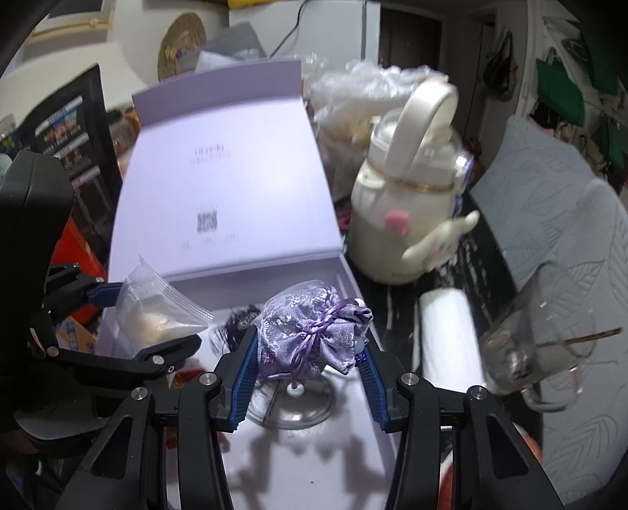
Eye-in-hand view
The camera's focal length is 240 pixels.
For the lavender gift box at (225, 204) versus the lilac satin drawstring pouch in the camera frame, the vertical direction is up.
the depth move for the lilac satin drawstring pouch to reach the lavender gift box at (225, 204), relative to the camera, is farther
